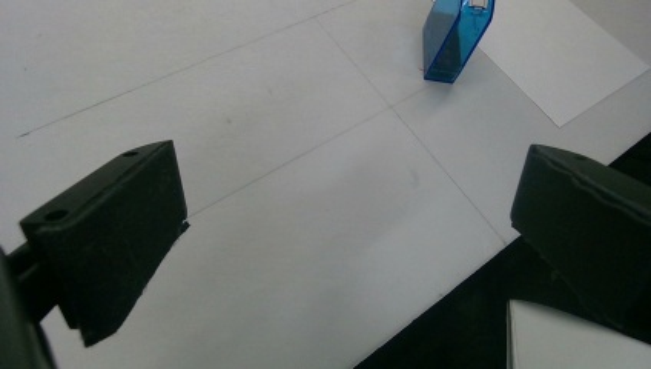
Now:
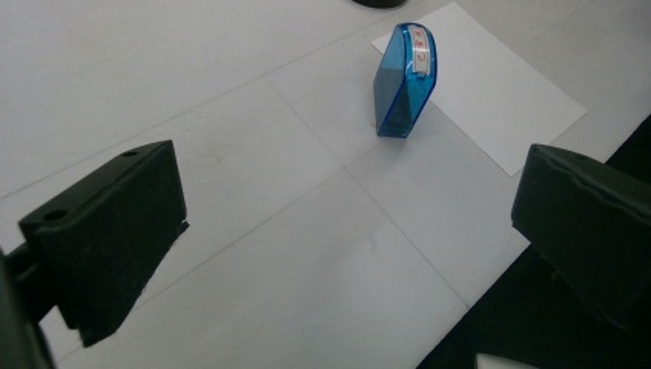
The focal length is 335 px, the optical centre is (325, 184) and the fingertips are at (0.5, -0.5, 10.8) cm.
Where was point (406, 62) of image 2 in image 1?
[462, 2]
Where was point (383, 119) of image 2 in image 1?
[431, 61]
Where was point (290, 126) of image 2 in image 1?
[339, 65]
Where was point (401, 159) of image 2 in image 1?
[447, 102]
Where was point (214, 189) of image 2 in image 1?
[265, 117]
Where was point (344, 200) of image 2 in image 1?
[388, 136]
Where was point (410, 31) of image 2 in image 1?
out of view
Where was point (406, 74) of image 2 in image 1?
[461, 10]
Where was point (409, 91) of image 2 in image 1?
[462, 28]
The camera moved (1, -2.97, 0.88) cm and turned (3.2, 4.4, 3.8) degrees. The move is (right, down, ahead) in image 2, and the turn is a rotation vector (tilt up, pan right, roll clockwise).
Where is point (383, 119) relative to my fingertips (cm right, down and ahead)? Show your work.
Same point in image 1: (431, 61)
Lens distortion: small
Without the rotation = (431, 61) rotated by (-3.2, -4.4, -3.8) degrees = (394, 78)
Parallax in y = 78 − 119 = -41 px
Pixels from centre = 78 − 184 = -106 px
Depth = (focal length × move down − pixels from centre × move ahead) / parallax = (335 × (-2.97) − (-106) × 0.88) / (-41) = (-994.95 − (-93.28)) / (-41) = -901.67 / (-41) = 22.0 cm
Right of the camera = (x − centre x) × depth / focal length = (383 − 325) × 22.0 / 335 = 3.8 cm
Down from the camera = (y − centre y) × depth / focal length = (119 − 184) × 22.0 / 335 = -4.3 cm
Offset = (right, down, depth) − fingertips = (3.8, -4.3, 22.0) − (0.5, -0.5, 10.8) = (3.3, -3.8, 11.2) cm
If I closed now, would that point be between the fingertips? no
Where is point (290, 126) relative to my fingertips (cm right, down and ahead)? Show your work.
Same point in image 1: (339, 65)
Lens distortion: small
Without the rotation = (339, 65) rotated by (-3.2, -4.4, -3.8) degrees = (306, 86)
Parallax in y = 86 − 126 = -40 px
Pixels from centre = 86 − 184 = -98 px
Depth = (focal length × move down − pixels from centre × move ahead) / parallax = (335 × (-2.97) − (-98) × 0.88) / (-40) = (-994.95 − (-86.24)) / (-40) = -908.71 / (-40) = 22.7 cm
Right of the camera = (x − centre x) × depth / focal length = (290 − 325) × 22.7 / 335 = -2.4 cm
Down from the camera = (y − centre y) × depth / focal length = (126 − 184) × 22.7 / 335 = -3.9 cm
Offset = (right, down, depth) − fingertips = (-2.4, -3.9, 22.7) − (0.5, -0.5, 10.8) = (-2.9, -3.4, 11.9) cm
If I closed now, would that point be between the fingertips? no
